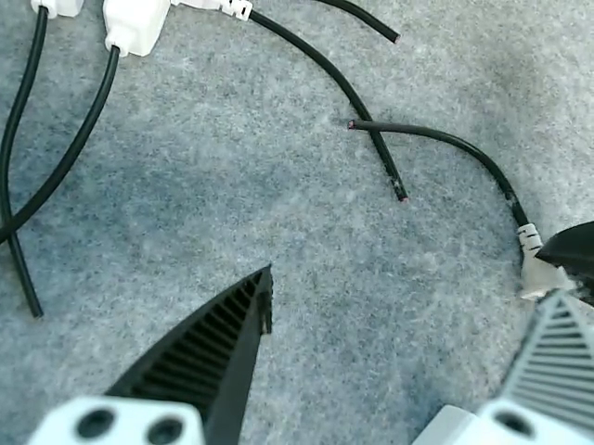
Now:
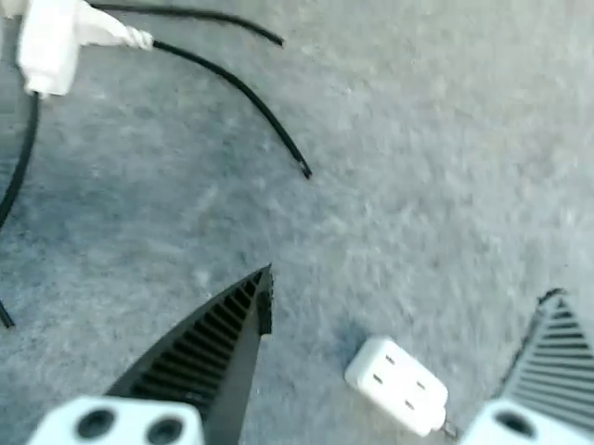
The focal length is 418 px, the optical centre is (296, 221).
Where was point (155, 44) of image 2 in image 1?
[252, 15]
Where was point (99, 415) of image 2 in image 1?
on the gripper
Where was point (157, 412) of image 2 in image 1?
on the gripper
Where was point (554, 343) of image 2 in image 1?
on the gripper
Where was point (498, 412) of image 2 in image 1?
on the gripper
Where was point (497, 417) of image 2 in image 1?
on the gripper
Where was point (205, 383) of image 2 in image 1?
on the gripper
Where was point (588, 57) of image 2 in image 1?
out of view
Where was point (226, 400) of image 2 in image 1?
on the gripper
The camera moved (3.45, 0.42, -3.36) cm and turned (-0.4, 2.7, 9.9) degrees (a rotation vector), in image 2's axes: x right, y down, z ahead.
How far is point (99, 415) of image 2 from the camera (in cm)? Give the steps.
In image 1: it moves with the camera, so can't triangulate
Depth ~ 7.7 cm
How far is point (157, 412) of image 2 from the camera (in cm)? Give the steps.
In image 1: it moves with the camera, so can't triangulate
Depth ~ 7.6 cm
